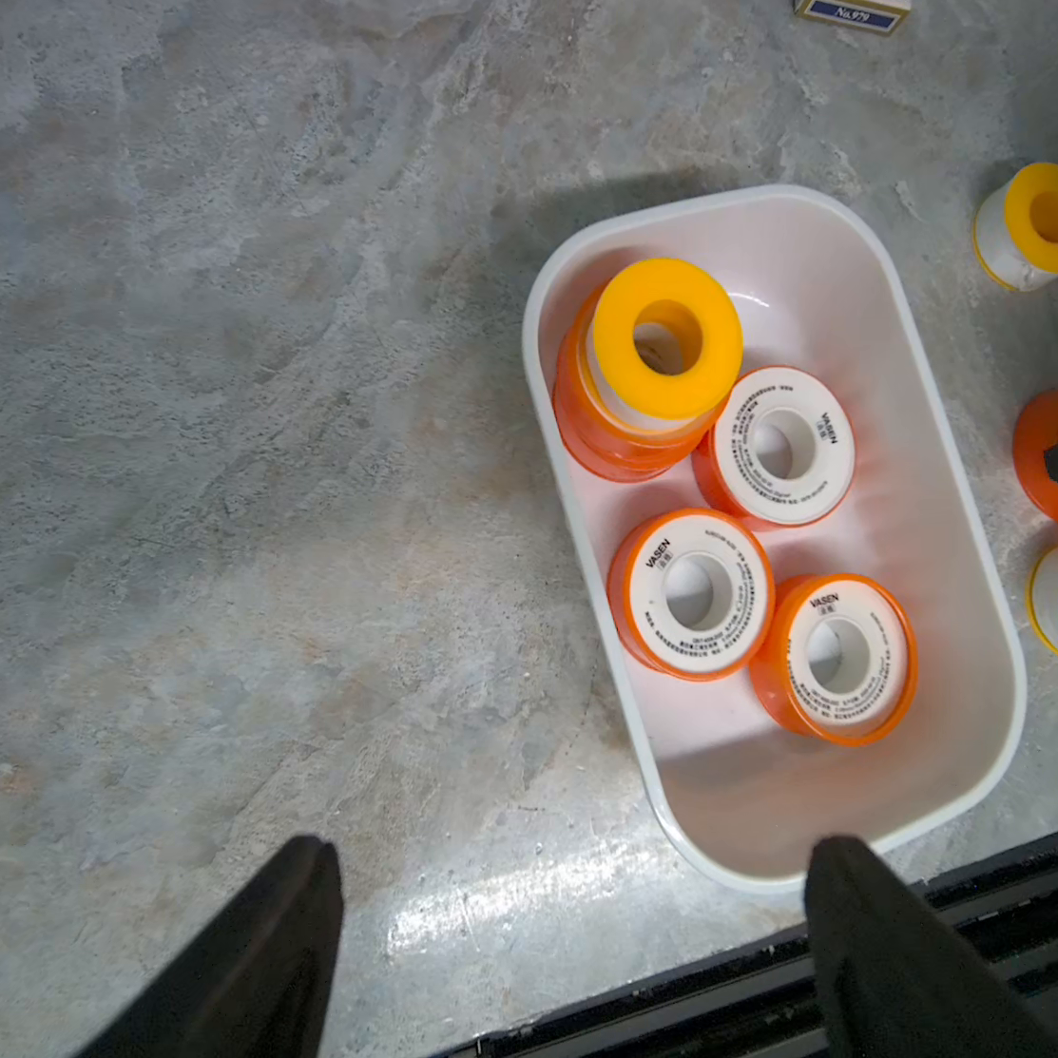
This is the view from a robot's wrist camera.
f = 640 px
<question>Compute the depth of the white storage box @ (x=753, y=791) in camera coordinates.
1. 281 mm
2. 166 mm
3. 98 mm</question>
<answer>1. 281 mm</answer>
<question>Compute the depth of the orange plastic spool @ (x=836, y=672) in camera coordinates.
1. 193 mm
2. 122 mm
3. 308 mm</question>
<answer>3. 308 mm</answer>
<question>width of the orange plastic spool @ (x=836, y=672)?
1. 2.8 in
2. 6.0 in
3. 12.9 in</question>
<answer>1. 2.8 in</answer>
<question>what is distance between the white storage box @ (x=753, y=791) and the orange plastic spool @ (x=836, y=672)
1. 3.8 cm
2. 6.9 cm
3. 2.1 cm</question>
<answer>2. 6.9 cm</answer>
